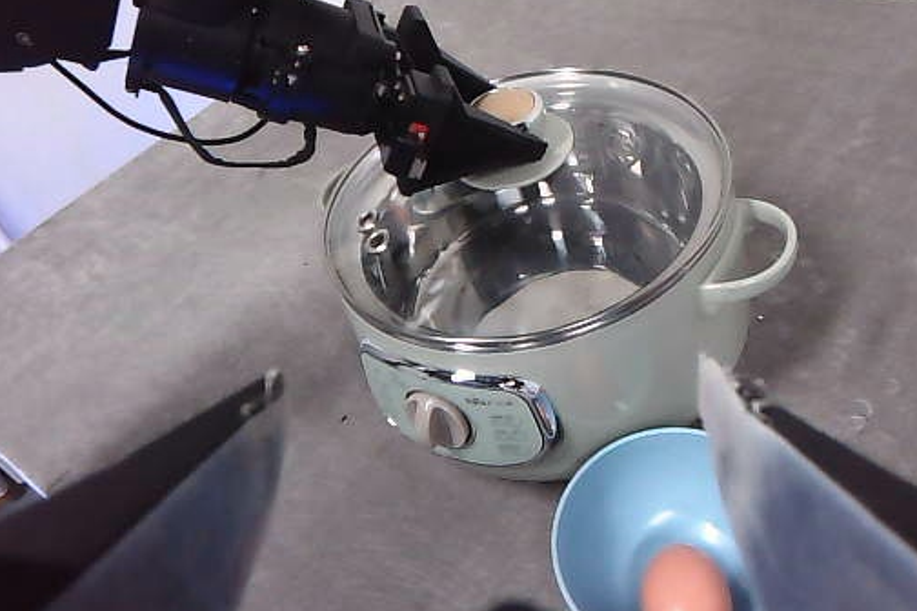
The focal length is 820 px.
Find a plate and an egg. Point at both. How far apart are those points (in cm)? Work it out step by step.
Plate: pixel (608, 531), depth ≈ 42.9 cm
Egg: pixel (690, 602), depth ≈ 38.0 cm
Difference across the image ≈ 3.5 cm
Depth difference = 42.9 − 38.0 = 4.9 cm
Distance = √(difference across the image² + depth difference²) = √(3.5² + 4.9²) = 6.0 cm
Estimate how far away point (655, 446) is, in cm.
42.8
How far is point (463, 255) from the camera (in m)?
0.554
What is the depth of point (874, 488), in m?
0.094
